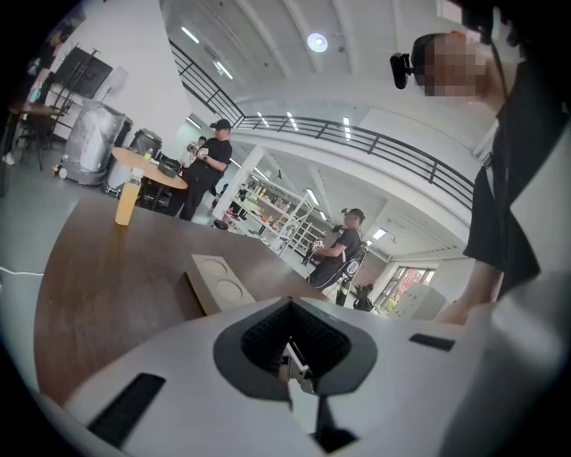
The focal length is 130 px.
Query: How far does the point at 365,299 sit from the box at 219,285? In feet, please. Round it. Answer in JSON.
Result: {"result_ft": 14}
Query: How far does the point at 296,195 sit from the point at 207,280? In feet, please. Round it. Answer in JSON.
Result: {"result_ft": 8}
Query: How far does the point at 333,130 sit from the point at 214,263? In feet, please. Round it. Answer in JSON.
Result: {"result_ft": 12}
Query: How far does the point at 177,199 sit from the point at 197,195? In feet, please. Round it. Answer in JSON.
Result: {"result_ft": 1}
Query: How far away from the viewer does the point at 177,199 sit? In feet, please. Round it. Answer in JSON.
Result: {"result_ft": 5}
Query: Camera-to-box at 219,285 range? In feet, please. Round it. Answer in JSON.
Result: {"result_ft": 1}
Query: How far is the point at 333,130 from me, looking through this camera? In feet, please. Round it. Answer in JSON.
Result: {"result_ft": 9}
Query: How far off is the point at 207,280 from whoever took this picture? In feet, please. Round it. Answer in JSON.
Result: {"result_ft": 1}
